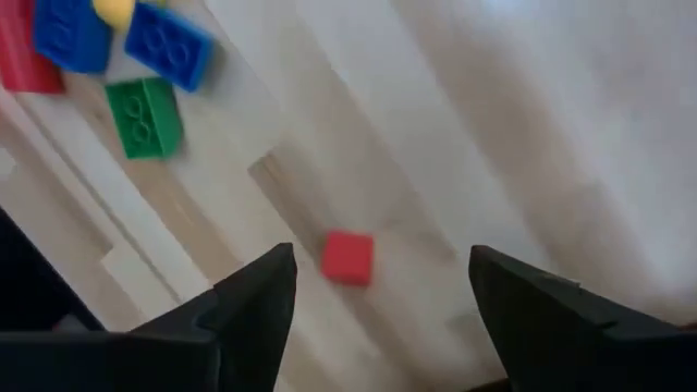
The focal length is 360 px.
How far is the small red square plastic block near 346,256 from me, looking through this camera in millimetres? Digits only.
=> 227
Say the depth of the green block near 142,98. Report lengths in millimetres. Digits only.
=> 214
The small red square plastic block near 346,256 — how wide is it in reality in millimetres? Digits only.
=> 31
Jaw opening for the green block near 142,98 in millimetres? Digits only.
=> 37
